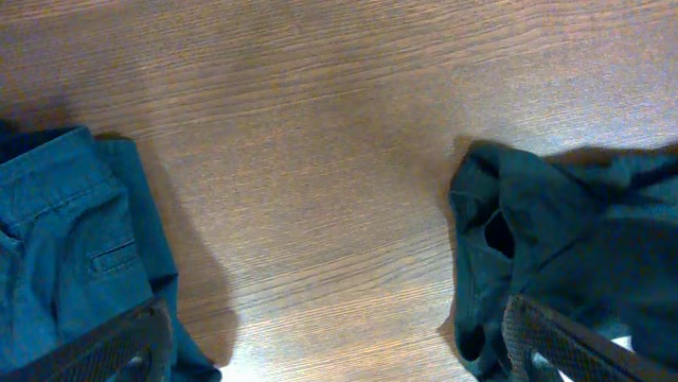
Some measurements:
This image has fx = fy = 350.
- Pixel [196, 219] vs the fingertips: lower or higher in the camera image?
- In the camera image, pixel [196, 219] appears higher than the fingertips.
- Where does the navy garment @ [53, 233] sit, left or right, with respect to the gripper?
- Easy: left.
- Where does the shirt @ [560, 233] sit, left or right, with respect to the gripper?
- Easy: right.
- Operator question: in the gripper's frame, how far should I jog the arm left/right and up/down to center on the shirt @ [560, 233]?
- In gripper coordinates, pointing the fingers straight at the shirt @ [560, 233] calls for a shift of 19.5 cm to the right and 9.4 cm down.
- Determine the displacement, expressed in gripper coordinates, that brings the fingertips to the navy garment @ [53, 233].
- It's 19.3 cm to the left, 5.4 cm down and 12.2 cm forward.
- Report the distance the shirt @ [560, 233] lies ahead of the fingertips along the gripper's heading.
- About 18.4 cm.
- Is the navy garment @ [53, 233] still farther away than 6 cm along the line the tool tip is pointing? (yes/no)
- yes
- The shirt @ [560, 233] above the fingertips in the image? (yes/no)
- Yes.
